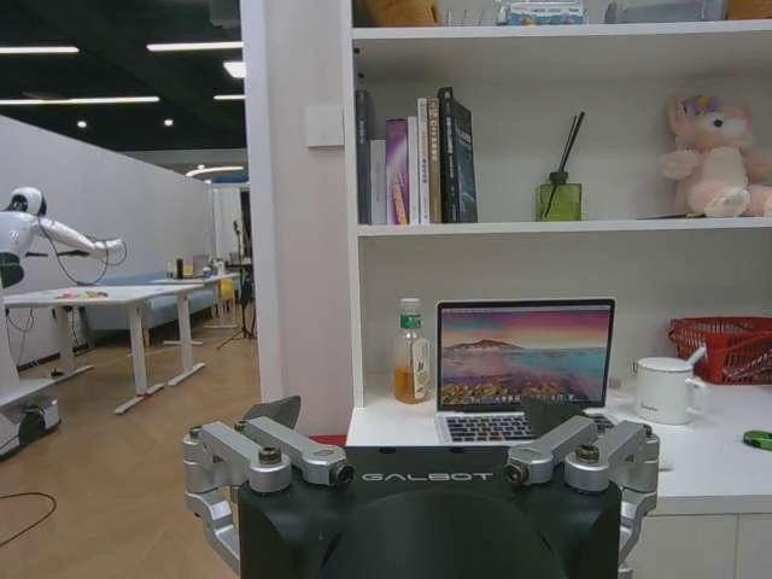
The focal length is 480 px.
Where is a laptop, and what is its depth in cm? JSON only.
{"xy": [522, 370], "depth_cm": 82.4}
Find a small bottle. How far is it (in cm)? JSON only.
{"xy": [411, 358], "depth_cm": 91.2}
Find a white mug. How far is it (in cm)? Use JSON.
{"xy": [666, 389], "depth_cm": 78.8}
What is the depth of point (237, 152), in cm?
576.8
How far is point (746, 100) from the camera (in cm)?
107.1
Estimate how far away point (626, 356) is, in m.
1.15
